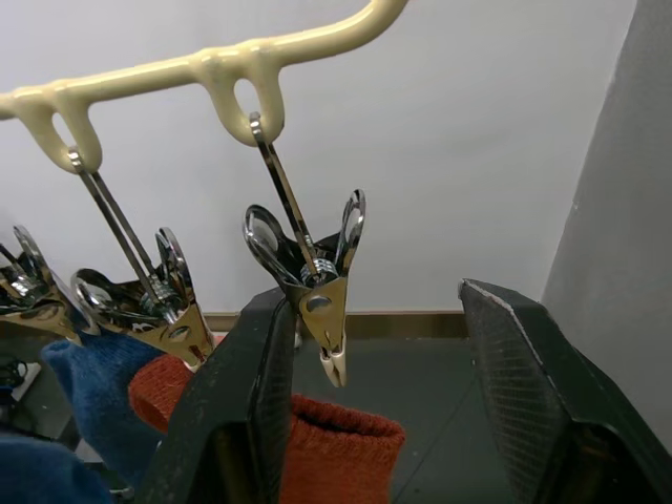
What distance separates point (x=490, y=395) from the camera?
~0.088 meters
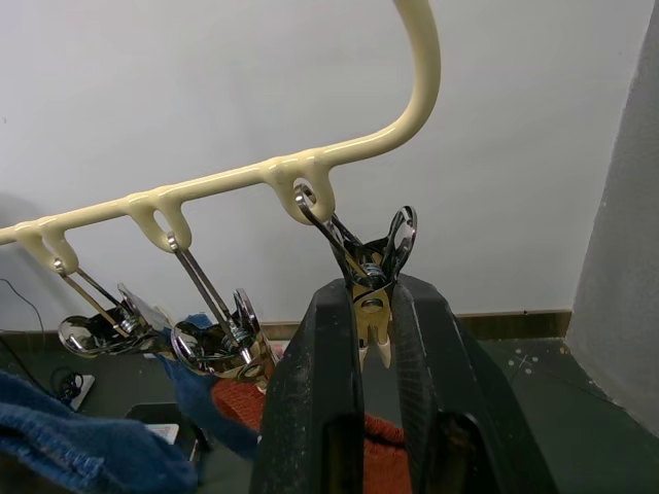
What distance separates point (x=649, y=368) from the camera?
~0.727 meters
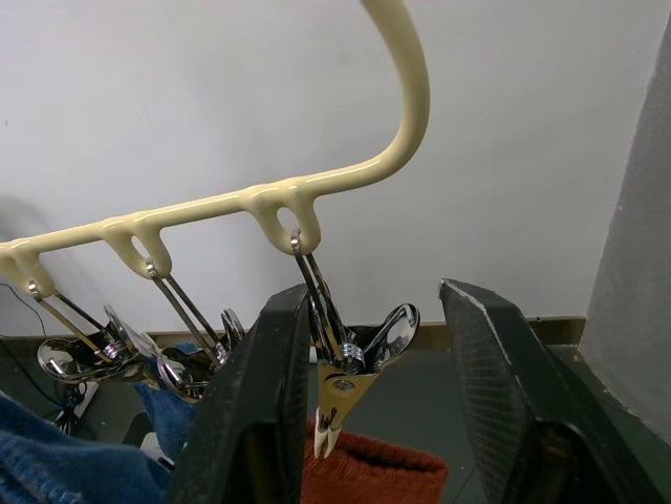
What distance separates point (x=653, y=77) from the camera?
~0.621 meters
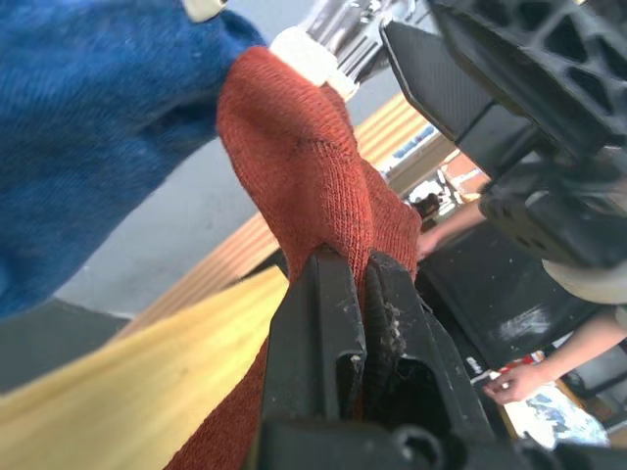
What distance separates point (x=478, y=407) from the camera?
~0.060 meters
